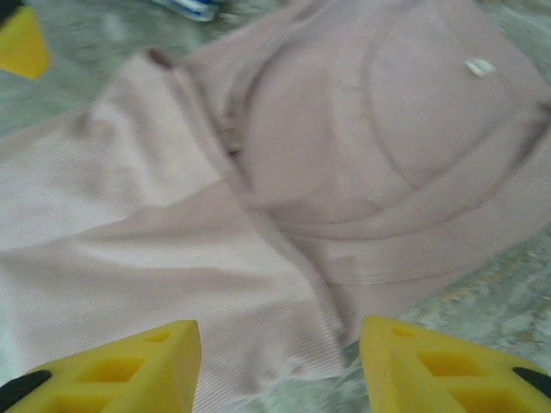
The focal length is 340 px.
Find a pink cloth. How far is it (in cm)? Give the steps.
Pixel: (385, 167)
Edge pixels: (224, 39), (333, 374)
Apparent span = √((333 - 224)² + (374 - 39)²) = 352 px
Actual span ≈ 23.6 cm
Distance = focal length · actual span / apparent span = 340 · 23.6 / 352 = 22.8 cm
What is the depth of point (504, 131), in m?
0.20
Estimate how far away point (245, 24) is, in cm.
24.9
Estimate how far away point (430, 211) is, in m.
0.20
